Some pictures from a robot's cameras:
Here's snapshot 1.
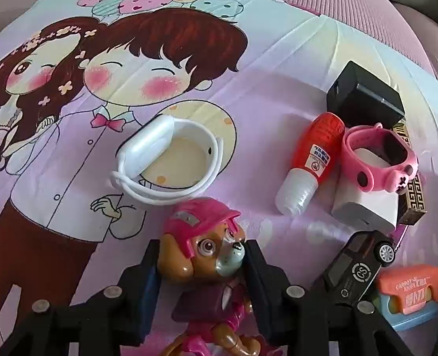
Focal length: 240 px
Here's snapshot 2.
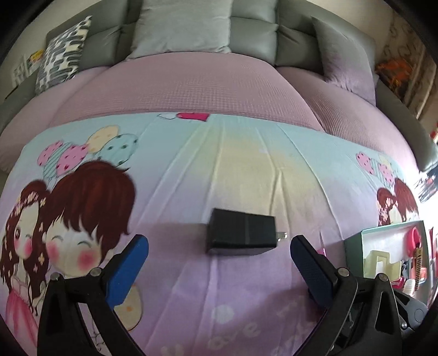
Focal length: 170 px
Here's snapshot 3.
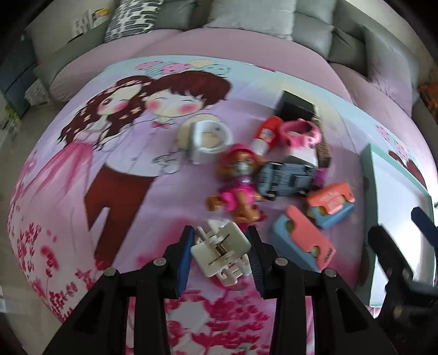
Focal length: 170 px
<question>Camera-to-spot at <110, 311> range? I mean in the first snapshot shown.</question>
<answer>about 6 cm</answer>
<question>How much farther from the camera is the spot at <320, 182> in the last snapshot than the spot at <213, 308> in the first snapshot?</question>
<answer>9 cm</answer>
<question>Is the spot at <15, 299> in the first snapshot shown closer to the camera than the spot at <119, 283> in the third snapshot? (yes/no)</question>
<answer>no</answer>
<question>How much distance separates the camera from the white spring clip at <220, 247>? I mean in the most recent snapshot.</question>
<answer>about 11 cm</answer>
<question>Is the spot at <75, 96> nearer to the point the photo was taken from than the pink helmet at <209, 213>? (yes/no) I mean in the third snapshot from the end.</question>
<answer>no</answer>
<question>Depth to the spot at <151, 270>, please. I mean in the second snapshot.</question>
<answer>about 13 cm</answer>
